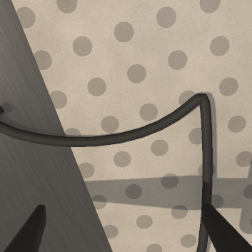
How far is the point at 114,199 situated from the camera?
0.578ft

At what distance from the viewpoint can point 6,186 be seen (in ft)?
0.564

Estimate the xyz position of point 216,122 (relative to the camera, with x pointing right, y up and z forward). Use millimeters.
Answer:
(45, 2, 165)

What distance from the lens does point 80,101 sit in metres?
0.158

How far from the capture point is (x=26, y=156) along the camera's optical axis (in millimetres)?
167

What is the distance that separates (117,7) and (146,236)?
0.401 feet

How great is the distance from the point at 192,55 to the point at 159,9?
26 mm

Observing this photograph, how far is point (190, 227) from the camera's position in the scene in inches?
7.25

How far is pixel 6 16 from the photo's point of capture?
0.145m

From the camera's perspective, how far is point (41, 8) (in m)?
0.144

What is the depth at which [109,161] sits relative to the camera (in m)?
0.169

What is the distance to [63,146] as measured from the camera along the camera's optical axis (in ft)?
0.529

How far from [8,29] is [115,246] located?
0.421 ft

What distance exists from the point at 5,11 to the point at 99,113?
63 millimetres

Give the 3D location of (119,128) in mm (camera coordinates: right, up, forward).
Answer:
(-3, -1, 163)

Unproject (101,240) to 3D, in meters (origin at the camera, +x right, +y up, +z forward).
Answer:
(-0.014, -0.065, 0.185)
